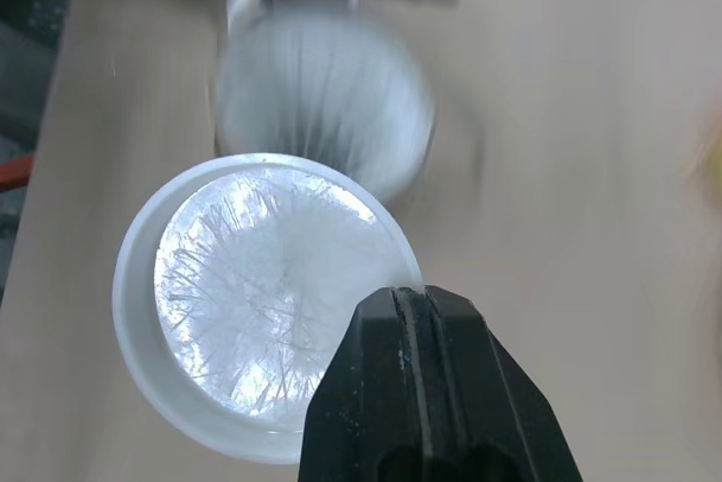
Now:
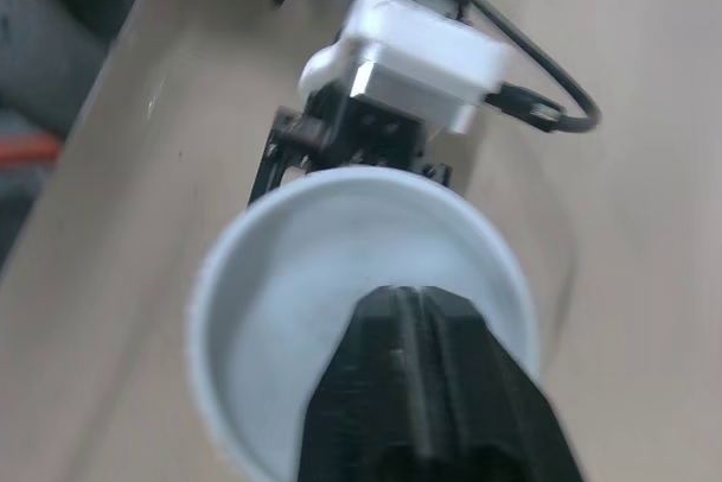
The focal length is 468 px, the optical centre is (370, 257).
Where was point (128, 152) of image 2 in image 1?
[100, 88]
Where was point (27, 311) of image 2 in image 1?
[48, 228]
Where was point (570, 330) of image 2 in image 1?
[503, 173]
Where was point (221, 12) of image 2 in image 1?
out of view
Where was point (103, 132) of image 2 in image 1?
[74, 75]
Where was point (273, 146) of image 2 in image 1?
moved
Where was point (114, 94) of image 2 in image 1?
[75, 41]
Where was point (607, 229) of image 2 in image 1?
[518, 89]
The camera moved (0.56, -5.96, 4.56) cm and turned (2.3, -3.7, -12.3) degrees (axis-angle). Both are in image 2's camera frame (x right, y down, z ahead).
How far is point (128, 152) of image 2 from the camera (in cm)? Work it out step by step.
In image 1: (100, 88)
Lens distortion: small
Corrected for the turn = (100, 88) rotated by (-2.3, 3.7, 12.3) degrees = (180, 66)
Shift in y = 66 − 152 = -86 px
Pixels from centre = 66 − 257 = -191 px
Depth = (focal length × move down − pixels from centre × move ahead) ÷ shift = (468 × (-5.96) − (-191) × 4.56) ÷ (-86) = (-2789.28 − (-870.96)) ÷ (-86) = -1918.32 ÷ (-86) = 22.3 cm
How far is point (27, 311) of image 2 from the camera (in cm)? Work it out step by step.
In image 1: (48, 228)
Lens distortion: small
Corrected for the turn = (48, 228) rotated by (-2.3, 3.7, 12.3) degrees = (103, 186)
Shift in y = 186 − 311 = -125 px
Pixels from centre = 186 − 257 = -71 px
Depth = (focal length × move down − pixels from centre × move ahead) ÷ shift = (468 × (-5.96) − (-71) × 4.56) ÷ (-125) = (-2789.28 − (-323.76)) ÷ (-125) = -2465.52 ÷ (-125) = 19.7 cm
